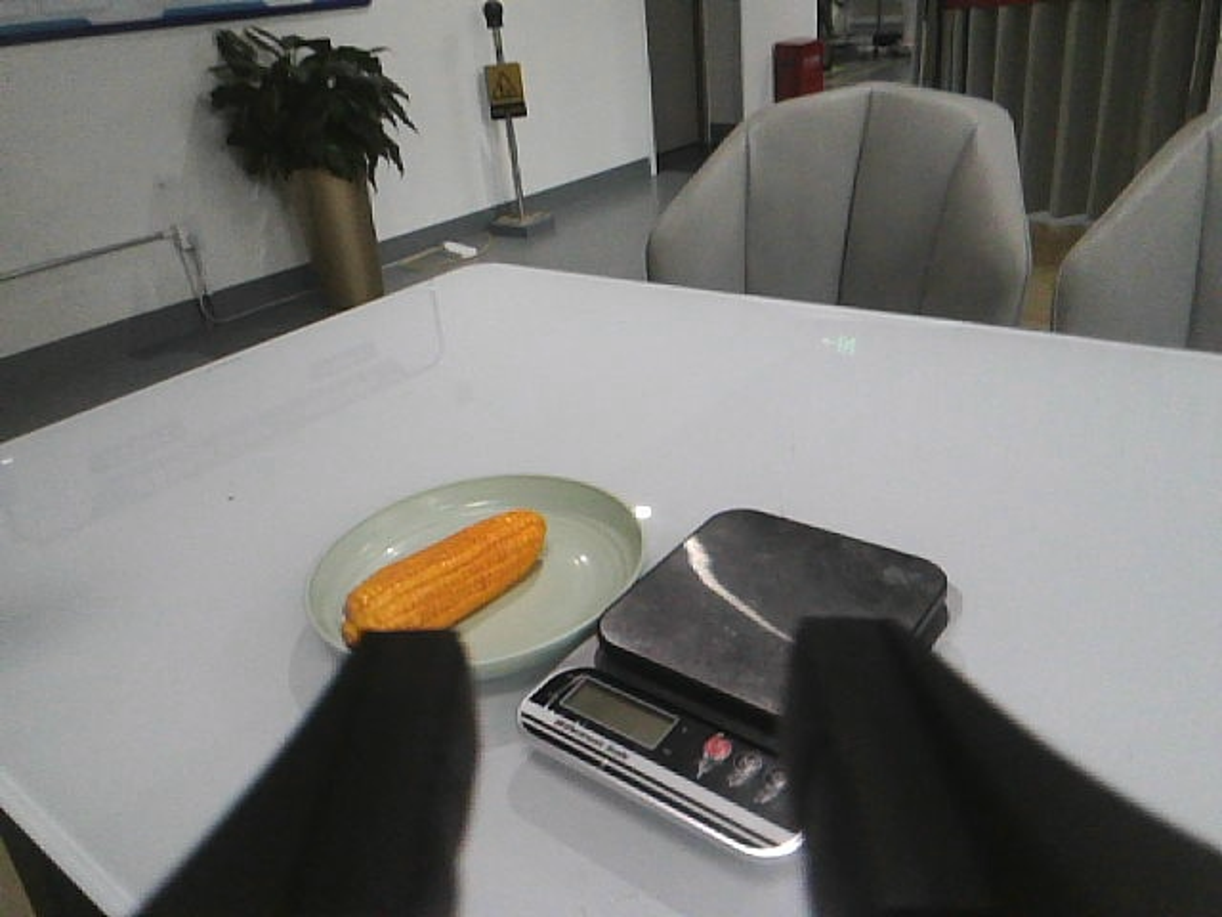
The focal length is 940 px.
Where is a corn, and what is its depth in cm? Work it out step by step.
Location: (447, 581)
Edges: (343, 631), (544, 535)
Span in pixels = sqrt((544 - 343)^2 + (631 - 535)^2) = 223 px
True span ≈ 12.8 cm
Distance = focal length * true span / span in pixels = 940 * 12.8 / 223 = 54.0 cm
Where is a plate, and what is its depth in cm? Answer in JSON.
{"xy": [587, 564], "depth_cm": 57.0}
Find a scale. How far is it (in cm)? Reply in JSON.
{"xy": [663, 705], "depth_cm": 42.8}
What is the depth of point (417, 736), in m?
0.090
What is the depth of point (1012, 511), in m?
0.591
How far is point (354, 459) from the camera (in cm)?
74.9
